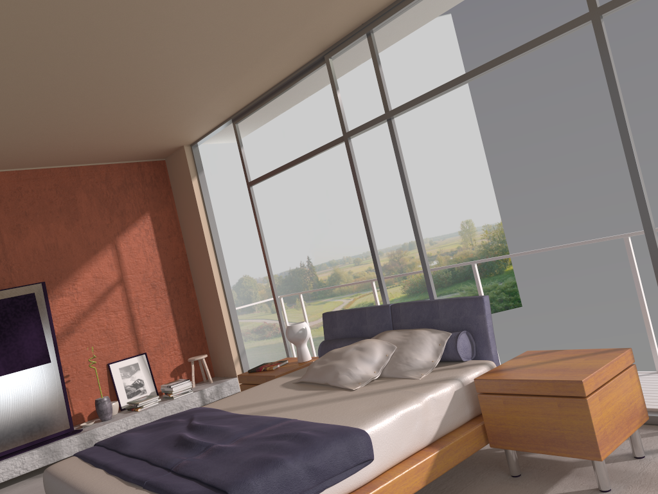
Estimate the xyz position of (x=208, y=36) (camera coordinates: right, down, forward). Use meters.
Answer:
(-0.87, -1.52, 4.12)

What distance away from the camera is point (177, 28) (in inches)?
153

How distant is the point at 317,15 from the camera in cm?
420

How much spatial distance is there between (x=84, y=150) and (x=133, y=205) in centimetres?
102

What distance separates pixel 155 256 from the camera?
279 inches

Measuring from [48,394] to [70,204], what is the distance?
2160 millimetres

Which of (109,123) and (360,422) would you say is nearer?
(360,422)

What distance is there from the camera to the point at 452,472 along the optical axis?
3.36 metres

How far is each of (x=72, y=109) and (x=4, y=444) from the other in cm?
320

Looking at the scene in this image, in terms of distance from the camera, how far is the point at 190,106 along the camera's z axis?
5.56 meters

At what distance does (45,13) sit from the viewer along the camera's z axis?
332 cm

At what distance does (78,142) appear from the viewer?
19.2 ft

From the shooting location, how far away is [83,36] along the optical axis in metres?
3.69

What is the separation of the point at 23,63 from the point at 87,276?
3.21m

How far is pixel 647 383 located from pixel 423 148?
20.8 m

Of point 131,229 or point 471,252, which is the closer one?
point 131,229

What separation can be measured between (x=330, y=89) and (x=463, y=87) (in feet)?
18.4

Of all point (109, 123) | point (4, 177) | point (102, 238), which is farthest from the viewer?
point (102, 238)

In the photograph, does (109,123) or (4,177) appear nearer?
(109,123)

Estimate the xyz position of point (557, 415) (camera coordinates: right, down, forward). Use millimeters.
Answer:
(1119, 823, 2792)

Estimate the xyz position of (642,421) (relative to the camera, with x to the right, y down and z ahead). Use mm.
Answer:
(1628, 906, 2961)

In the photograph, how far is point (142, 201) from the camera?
23.3 ft

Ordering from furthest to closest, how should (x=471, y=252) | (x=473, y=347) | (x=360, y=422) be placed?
1. (x=471, y=252)
2. (x=473, y=347)
3. (x=360, y=422)
